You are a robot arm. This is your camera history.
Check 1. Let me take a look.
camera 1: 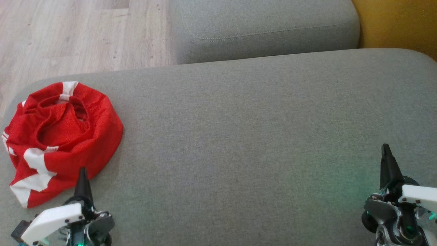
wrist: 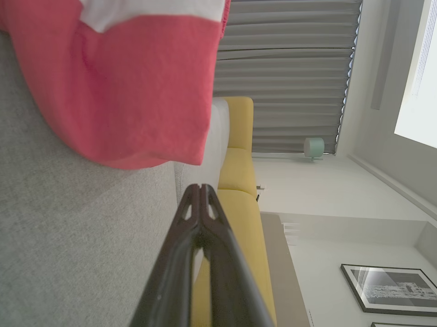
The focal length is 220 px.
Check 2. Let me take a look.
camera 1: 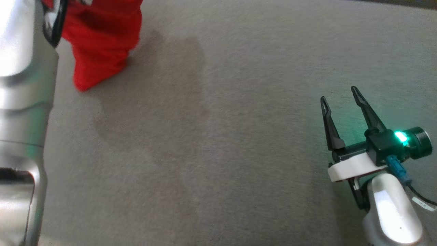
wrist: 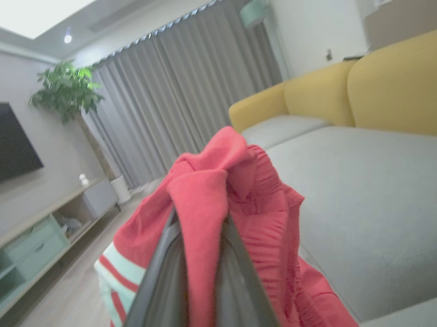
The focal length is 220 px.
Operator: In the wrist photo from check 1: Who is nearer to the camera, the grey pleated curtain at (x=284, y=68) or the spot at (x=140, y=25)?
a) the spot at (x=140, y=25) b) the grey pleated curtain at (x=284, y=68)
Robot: a) the spot at (x=140, y=25)
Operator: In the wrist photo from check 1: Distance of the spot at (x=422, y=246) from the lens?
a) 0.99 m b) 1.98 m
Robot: b) 1.98 m
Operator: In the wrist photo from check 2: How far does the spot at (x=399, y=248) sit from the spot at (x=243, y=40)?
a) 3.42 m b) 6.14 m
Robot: a) 3.42 m
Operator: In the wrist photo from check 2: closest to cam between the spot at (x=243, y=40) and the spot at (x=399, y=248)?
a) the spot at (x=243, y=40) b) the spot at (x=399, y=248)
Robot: b) the spot at (x=399, y=248)
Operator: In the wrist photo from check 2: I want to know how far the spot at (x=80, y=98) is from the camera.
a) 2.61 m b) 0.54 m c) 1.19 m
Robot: a) 2.61 m
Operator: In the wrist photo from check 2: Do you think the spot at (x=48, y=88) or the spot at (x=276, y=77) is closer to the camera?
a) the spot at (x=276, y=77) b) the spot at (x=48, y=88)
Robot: b) the spot at (x=48, y=88)
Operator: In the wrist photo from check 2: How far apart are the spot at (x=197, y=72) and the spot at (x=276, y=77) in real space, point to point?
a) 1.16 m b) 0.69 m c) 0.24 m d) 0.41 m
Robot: a) 1.16 m
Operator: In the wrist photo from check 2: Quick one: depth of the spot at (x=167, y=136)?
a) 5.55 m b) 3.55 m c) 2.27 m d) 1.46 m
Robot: b) 3.55 m
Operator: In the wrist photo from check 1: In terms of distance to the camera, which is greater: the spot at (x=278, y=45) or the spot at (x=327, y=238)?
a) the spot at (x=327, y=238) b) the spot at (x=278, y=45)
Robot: b) the spot at (x=278, y=45)
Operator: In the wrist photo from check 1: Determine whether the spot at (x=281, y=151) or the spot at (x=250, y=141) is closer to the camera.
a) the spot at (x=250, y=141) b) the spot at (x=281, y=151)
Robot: a) the spot at (x=250, y=141)
